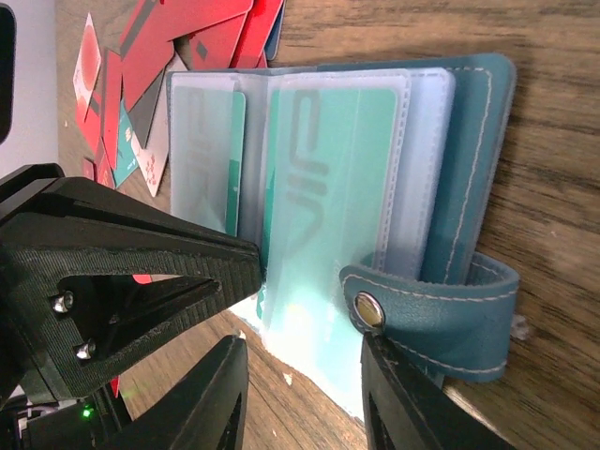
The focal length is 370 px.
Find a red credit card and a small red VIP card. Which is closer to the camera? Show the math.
Red credit card: pixel (259, 23), depth ≈ 13.5 cm
Small red VIP card: pixel (111, 70), depth ≈ 27.7 cm
Depths: 13.5 < 27.7
Closer: red credit card
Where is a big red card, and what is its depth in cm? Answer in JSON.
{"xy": [88, 60], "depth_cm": 32.3}
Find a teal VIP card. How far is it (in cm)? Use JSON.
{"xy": [126, 158], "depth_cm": 26.8}
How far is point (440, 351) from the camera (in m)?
0.078
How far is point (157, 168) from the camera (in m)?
0.224
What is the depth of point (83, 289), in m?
0.123
